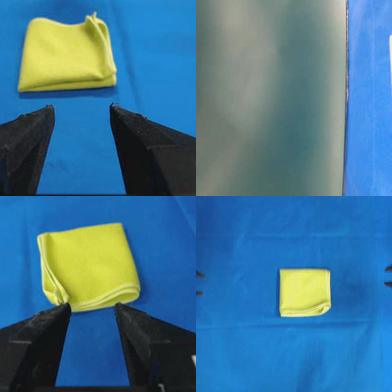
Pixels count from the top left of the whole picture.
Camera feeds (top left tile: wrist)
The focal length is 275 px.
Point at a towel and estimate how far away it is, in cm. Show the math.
Position in the image: (67, 53)
Endpoints: (22, 56), (111, 49)
Size in pixels = sqrt((111 - 22)^2 + (56 - 49)^2) = 89 px
Real size ≈ 13.8 cm
Depth = focal length * real size / size in pixels = 275 * 13.8 / 89 = 42.6 cm
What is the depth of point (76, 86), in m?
0.390
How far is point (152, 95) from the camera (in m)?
0.380
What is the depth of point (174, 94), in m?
0.381
